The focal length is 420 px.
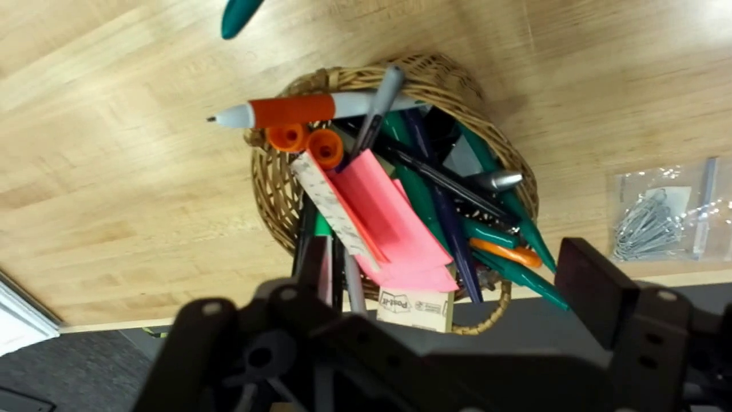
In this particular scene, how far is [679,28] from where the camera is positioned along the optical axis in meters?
0.265

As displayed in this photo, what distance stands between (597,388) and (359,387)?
0.044 metres

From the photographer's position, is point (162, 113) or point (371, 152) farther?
point (162, 113)

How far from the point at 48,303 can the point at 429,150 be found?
760 mm

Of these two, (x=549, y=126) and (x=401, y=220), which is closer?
(x=401, y=220)

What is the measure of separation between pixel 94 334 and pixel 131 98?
12.036 ft

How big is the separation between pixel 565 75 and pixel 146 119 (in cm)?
37.0

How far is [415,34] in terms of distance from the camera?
0.986 feet

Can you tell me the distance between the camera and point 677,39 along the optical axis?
0.268 meters

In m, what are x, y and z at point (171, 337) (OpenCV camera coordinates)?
(-0.044, 0.030, 0.095)

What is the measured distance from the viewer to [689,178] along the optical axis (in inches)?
12.64

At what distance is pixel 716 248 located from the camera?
1.153ft

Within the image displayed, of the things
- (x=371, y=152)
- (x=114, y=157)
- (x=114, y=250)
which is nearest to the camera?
(x=371, y=152)

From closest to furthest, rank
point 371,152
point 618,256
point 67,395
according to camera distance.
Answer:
point 371,152 < point 618,256 < point 67,395

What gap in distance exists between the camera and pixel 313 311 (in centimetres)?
10.6

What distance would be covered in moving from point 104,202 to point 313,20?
0.359 meters

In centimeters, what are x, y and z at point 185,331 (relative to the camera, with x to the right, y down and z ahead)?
(-4.2, 2.9, 9.7)

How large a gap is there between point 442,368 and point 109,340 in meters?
3.948

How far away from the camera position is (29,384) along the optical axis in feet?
14.291

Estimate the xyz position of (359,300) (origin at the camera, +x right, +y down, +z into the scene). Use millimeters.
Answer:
(-5, 66, 293)

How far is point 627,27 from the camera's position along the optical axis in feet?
0.887

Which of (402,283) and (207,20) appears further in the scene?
(207,20)

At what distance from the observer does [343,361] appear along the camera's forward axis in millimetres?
85
